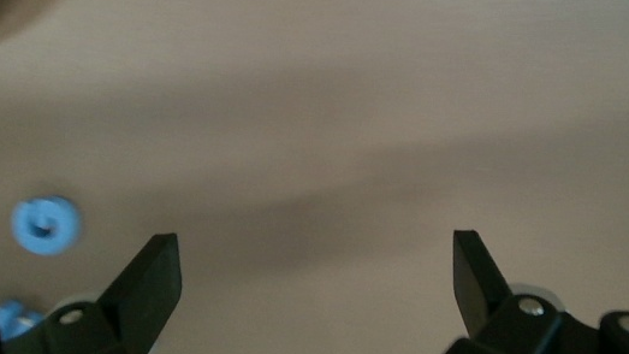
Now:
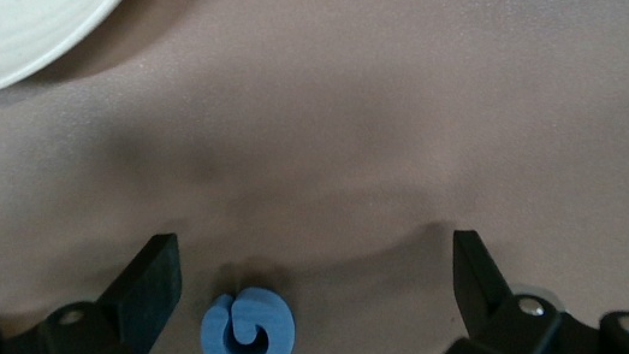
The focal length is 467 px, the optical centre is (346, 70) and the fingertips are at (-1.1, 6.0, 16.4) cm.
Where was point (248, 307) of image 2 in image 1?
[48, 206]
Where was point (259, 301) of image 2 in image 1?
[54, 203]
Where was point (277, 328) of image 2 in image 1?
[63, 220]
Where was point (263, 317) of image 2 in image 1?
[55, 213]
